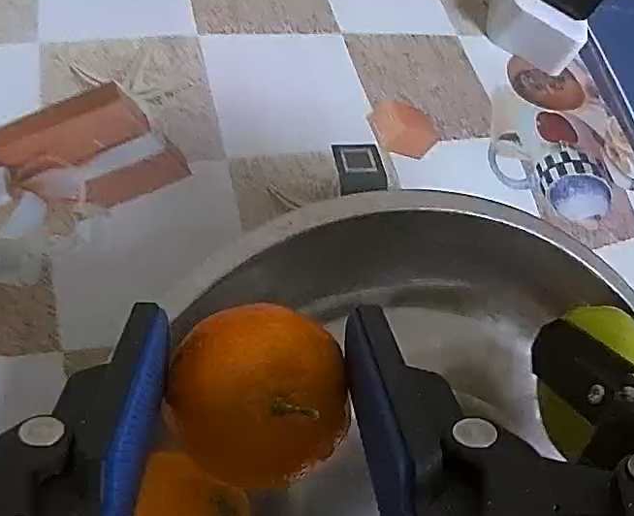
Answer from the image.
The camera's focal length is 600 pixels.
What's the as-the-crow-flies distance from the spot at (116,282) to the spot at (581,109)?
A. 24 cm B. 47 cm
Answer: A.
Depth of the spot at (581,109) from the viewer?
A. 29 cm B. 42 cm
Answer: A.
which is nearer, the spot at (536,482) or the spot at (430,114)
A. the spot at (430,114) B. the spot at (536,482)
Answer: B.
I'd like the distance from the camera to the spot at (29,122).
A. 9 cm B. 4 cm C. 19 cm
Answer: C.
Checking: how far is the spot at (275,47) from the spot at (430,114)?
A. 7 cm B. 14 cm
Answer: A.
Of the two, the spot at (424,244) and the spot at (275,47), which one is farther back?
A. the spot at (424,244) B. the spot at (275,47)
Answer: B.
is the spot at (116,282) further away than 40 cm from cam
A. No B. Yes
Answer: A.
The spot at (536,482) from the spot at (29,122), distance?
A. 36 cm B. 20 cm C. 68 cm
Answer: B.
